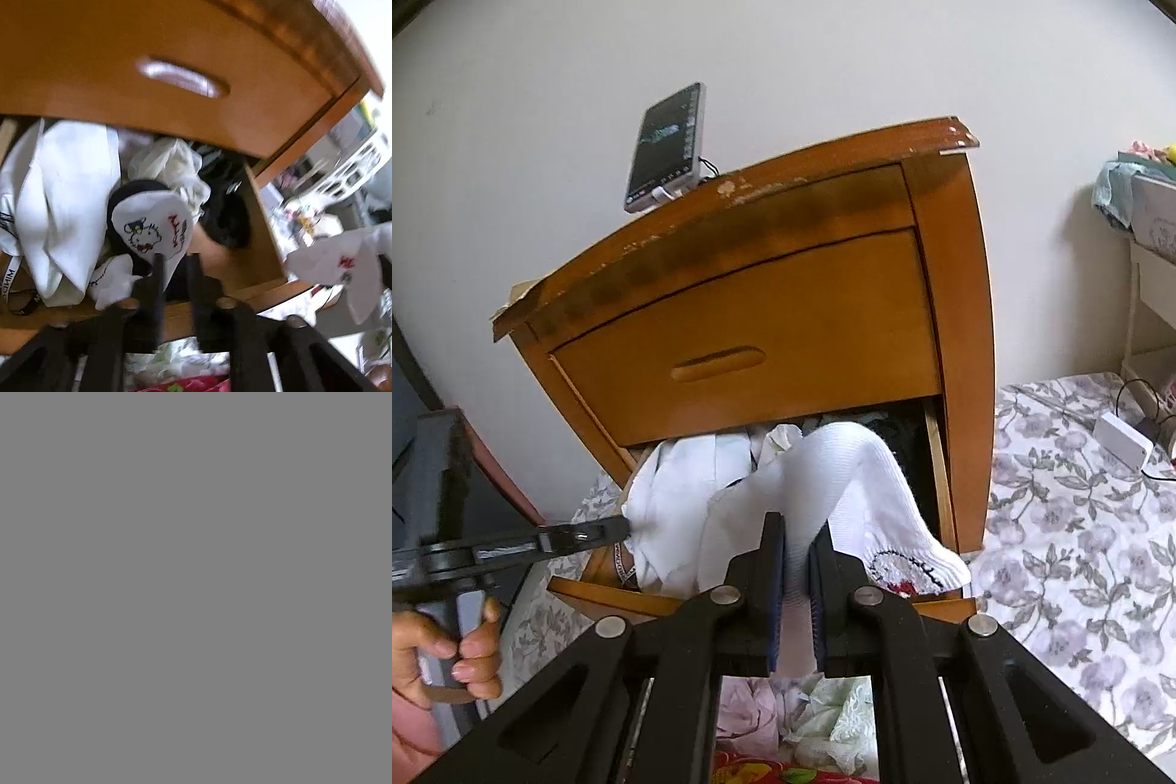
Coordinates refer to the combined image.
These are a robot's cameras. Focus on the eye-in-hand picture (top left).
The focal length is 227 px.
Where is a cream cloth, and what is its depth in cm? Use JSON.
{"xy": [171, 166], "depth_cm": 25.7}
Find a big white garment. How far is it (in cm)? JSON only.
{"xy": [64, 199], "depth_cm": 17.8}
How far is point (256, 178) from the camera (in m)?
0.359
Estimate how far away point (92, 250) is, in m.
0.191
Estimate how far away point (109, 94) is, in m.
0.184
